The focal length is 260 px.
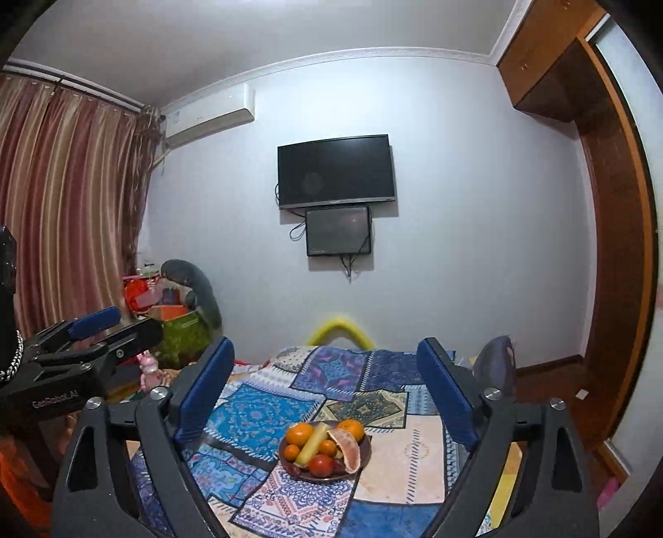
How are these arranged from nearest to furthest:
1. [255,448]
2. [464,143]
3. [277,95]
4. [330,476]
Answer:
[330,476] < [255,448] < [464,143] < [277,95]

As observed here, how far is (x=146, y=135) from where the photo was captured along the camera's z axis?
1.651 meters

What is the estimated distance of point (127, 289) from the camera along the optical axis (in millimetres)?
1489

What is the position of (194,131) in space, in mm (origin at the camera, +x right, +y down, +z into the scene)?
(-1063, -1177, 1681)

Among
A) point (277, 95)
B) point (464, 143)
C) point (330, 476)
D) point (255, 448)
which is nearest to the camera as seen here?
point (330, 476)

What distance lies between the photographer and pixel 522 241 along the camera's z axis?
1.337 metres

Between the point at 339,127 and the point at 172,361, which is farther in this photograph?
the point at 339,127

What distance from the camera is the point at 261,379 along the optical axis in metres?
0.760

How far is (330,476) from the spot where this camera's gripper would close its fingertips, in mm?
418

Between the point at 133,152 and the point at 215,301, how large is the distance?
152.9 cm

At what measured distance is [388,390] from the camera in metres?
0.692

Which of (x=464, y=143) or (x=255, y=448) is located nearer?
(x=255, y=448)

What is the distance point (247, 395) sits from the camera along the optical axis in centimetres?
68.1

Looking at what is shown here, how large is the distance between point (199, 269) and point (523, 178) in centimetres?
249.1

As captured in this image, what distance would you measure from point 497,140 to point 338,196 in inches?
48.64

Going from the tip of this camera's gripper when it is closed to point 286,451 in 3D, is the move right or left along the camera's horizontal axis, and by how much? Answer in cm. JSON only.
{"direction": "left", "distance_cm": 7.6}

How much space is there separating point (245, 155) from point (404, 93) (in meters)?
1.241

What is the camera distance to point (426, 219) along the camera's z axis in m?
1.475

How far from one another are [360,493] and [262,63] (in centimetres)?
246.2

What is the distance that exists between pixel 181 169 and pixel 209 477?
219.4cm

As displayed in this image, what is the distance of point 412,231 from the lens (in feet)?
4.928

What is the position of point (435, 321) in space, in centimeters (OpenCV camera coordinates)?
(71.9, 30.5, 152.1)

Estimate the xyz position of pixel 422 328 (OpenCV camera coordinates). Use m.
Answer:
(0.638, 0.348, 1.543)

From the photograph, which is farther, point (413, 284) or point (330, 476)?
point (413, 284)

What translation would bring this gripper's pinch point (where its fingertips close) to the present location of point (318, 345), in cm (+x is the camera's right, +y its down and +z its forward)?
(-3.8, 43.8, 154.3)

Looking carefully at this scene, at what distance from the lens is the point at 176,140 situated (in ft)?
5.706

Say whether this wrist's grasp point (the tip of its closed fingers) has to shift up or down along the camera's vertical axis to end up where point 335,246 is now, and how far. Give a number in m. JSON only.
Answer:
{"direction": "up", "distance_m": 0.207}
